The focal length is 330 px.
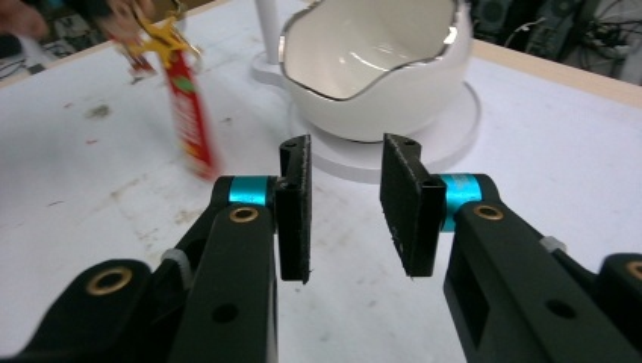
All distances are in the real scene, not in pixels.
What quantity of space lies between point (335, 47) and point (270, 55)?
0.105 m

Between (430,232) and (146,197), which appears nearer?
(430,232)

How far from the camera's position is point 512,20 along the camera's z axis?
1.326 meters

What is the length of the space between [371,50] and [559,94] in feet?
0.591

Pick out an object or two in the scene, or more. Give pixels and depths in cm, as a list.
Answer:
- strap (188, 114): 23.6 cm
- bowl (379, 52): 27.7 cm

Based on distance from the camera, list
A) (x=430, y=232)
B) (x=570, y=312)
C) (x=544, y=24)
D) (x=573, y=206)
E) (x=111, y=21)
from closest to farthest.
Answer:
1. (x=570, y=312)
2. (x=430, y=232)
3. (x=111, y=21)
4. (x=573, y=206)
5. (x=544, y=24)

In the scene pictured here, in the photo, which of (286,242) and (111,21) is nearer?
(286,242)

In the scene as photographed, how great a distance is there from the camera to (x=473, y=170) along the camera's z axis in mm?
247

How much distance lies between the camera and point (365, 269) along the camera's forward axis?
201 millimetres

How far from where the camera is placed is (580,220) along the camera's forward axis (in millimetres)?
210

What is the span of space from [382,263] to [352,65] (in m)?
0.171

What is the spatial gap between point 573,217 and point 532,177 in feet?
0.124

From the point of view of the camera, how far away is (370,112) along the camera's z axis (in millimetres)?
206

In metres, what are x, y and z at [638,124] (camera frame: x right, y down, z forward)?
(0.257, -0.046, 0.263)

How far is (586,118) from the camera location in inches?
10.77

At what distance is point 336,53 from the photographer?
0.281 m

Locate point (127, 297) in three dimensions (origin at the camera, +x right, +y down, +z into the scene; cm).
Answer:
(-3.1, 1.9, 5.3)

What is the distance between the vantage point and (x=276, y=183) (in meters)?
0.089
